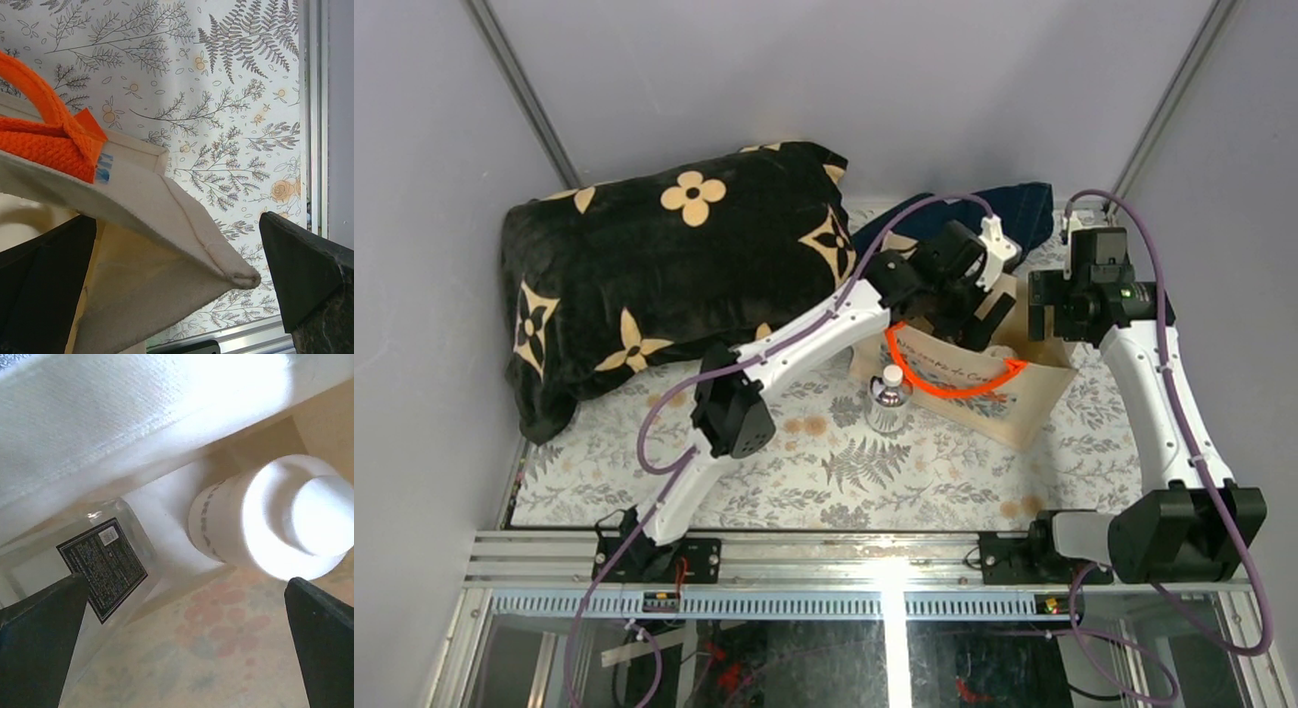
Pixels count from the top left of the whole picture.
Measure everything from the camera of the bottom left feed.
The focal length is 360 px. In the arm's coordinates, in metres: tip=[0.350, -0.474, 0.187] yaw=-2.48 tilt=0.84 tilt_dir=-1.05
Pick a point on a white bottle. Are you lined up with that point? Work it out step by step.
White bottle: pixel (262, 520)
Where the gripper would land, going straight down: (158, 551)
Offset right in the picture ≈ 0.044 m
Offset up in the picture ≈ 0.025 m
Picture right, in the arm's axes = (cos(yaw), sin(yaw)) = (cos(-2.48), sin(-2.48)) = (-0.789, -0.614)
Picture up, in the arm's axes = (-sin(yaw), cos(yaw)) = (0.614, -0.789)
Move = offset right × picture right + offset up × picture up = 0.044 × (-0.789, -0.614) + 0.025 × (0.614, -0.789) = (-0.019, -0.047) m
New position = tip + move = (0.350, -0.474) + (-0.019, -0.047) = (0.331, -0.521) m
Length of the move = √((-0.019)² + (-0.047)²) = 0.051 m
Lined up (within 0.02 m)? 0.051 ≥ 0.02, so no
